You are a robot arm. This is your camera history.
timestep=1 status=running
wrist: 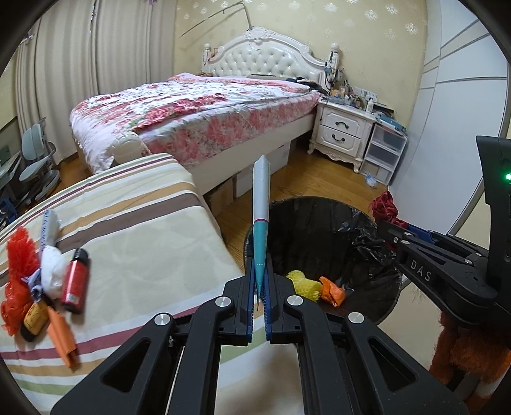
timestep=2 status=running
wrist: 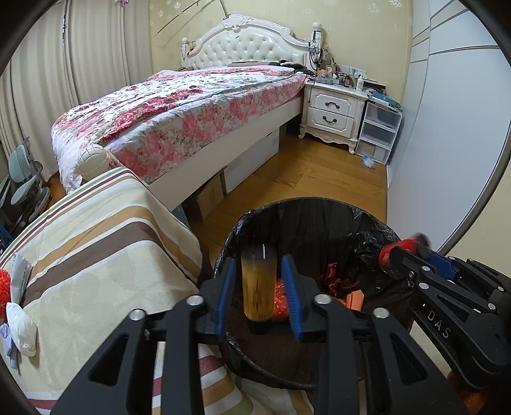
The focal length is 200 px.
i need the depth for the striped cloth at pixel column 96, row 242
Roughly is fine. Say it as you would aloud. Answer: six inches
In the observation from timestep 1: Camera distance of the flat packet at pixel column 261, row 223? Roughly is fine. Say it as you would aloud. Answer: four inches
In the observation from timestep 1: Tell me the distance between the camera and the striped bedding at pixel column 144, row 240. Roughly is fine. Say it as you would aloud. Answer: seven inches
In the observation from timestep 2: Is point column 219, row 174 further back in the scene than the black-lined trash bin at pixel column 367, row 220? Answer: yes
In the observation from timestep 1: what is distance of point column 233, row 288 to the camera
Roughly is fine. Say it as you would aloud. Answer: four inches
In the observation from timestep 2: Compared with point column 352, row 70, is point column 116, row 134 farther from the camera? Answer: no
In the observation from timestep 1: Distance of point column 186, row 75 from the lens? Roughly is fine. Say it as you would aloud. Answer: seventy-two inches
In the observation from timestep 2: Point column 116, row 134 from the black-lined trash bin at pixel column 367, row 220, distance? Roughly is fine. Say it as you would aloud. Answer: twenty-six inches
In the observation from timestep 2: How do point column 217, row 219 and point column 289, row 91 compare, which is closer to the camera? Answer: point column 217, row 219
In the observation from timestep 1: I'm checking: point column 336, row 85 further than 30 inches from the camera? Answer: yes
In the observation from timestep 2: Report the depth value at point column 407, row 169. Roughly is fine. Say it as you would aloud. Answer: thirty-three inches
